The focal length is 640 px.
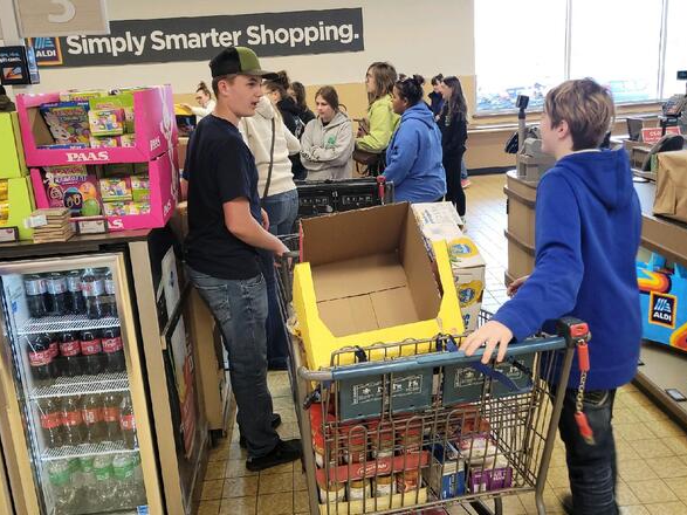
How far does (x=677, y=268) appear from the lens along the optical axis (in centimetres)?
345

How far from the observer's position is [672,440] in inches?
119

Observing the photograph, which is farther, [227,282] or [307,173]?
[307,173]

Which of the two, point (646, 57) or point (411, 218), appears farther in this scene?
point (646, 57)

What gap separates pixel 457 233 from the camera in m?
2.38

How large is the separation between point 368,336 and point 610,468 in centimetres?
95

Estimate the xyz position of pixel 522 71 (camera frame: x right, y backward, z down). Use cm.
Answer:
(309, -1099, -320)

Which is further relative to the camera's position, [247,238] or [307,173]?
[307,173]

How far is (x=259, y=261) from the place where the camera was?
2.78m

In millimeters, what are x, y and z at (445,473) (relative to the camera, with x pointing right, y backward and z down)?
(283, -1771, 600)

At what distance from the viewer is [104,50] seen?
9.49 m

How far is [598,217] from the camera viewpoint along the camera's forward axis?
1.79 m

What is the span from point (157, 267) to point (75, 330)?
1.44 feet

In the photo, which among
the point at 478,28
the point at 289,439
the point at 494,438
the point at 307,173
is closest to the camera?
the point at 494,438

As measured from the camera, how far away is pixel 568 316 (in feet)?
5.75

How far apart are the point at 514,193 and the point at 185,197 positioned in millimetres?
2788

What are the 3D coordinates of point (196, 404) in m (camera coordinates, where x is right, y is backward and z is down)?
(-0.69, -2.99, 0.69)

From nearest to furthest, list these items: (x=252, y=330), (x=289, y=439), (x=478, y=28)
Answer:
(x=252, y=330) < (x=289, y=439) < (x=478, y=28)

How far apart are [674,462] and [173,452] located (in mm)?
2179

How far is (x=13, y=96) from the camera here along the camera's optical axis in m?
2.45

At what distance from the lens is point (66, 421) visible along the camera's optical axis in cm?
257

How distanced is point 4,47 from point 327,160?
2696 mm

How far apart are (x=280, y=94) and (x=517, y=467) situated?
3.74 meters
